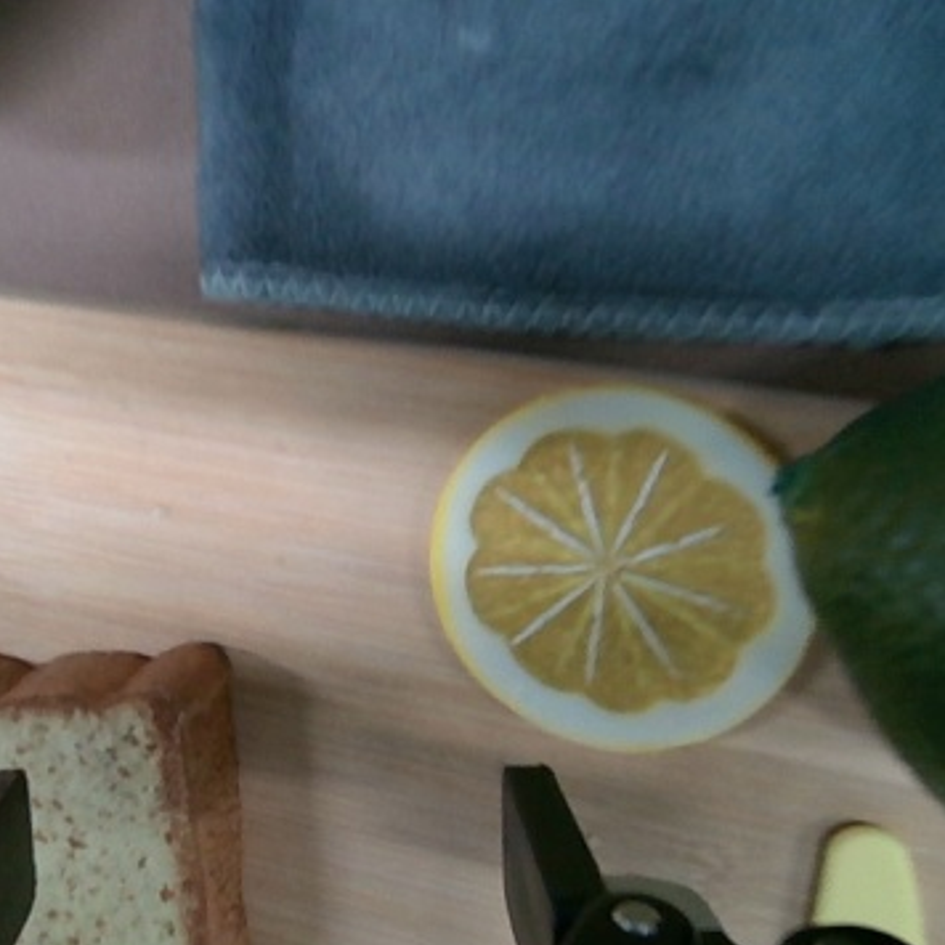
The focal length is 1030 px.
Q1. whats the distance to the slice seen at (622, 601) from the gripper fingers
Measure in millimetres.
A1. Around 64 mm, I'd say.

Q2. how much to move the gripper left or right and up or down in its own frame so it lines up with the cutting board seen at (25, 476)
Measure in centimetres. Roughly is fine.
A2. Shift 5 cm to the left and 5 cm up.

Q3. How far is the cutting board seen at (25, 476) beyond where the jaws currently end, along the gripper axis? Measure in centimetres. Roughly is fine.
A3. Roughly 3 cm ahead of the tips.

